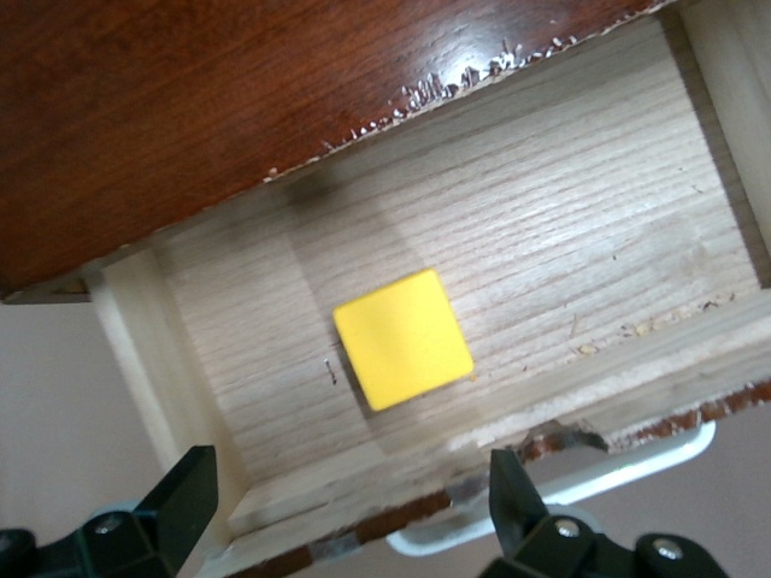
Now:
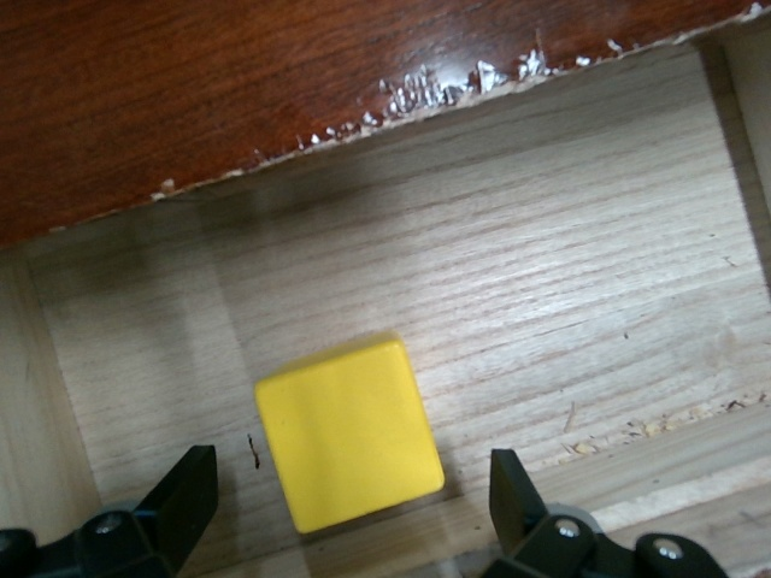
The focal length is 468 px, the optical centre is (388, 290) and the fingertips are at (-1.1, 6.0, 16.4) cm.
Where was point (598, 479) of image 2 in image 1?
[596, 367]
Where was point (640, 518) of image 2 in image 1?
[625, 387]
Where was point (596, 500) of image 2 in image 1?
[593, 379]
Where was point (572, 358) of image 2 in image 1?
[572, 279]
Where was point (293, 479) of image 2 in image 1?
[367, 373]
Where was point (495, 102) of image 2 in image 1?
[481, 91]
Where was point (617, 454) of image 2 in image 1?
[613, 351]
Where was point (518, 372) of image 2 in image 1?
[529, 294]
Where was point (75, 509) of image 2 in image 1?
[208, 420]
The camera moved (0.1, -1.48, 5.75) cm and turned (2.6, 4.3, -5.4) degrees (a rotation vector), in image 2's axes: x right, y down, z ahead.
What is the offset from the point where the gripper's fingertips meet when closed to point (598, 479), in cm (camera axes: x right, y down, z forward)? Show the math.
In image 1: (596, 367)
Lens distortion: small
Without the rotation = (596, 367) rotated by (-2.6, -4.3, 5.4) degrees = (548, 404)
Disparity in y = 404 − 479 = -75 px
Pixels from centre = 404 − 290 = 114 px
Depth = (focal length × move down − pixels from centre × move ahead) ÷ disparity = (468 × (-1.48) − 114 × 5.75) ÷ (-75) = (-692.64 − 655.5) ÷ (-75) = -1348.14 ÷ (-75) = 18.0 cm
Right of the camera ≈ 8.2 cm
Down from the camera ≈ 7.4 cm
From the fingertips = (right, down, depth) − fingertips = (8.2, 7.4, 18.0) − (-1.1, 6.0, 16.4) = (9.3, 1.4, 1.6) cm
Would the fingertips close on that exact spot? no
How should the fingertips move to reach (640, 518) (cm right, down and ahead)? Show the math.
In image 1: (625, 387)
Lens distortion: small
Without the rotation = (625, 387) rotated by (-2.6, -4.3, 5.4) degrees = (574, 426)
Disparity in y = 426 − 518 = -92 px
Pixels from centre = 426 − 290 = 136 px
Depth = (focal length × move down − pixels from centre × move ahead) ÷ disparity = (468 × (-1.48) − 136 × 5.75) ÷ (-92) = (-692.64 − 782) ÷ (-92) = -1474.64 ÷ (-92) = 16.0 cm
Right of the camera = (x − centre x) × depth ÷ focal length = (640 − 388) × 16.0 ÷ 468 = 8.6 cm
Down from the camera = (y − centre y) × depth ÷ focal length = (518 − 290) × 16.0 ÷ 468 = 7.8 cm
From the fingertips = (right, down, depth) − fingertips = (8.6, 7.8, 16.0) − (-1.1, 6.0, 16.4) = (9.7, 1.8, -0.4) cm
Would the fingertips close on that exact spot? no
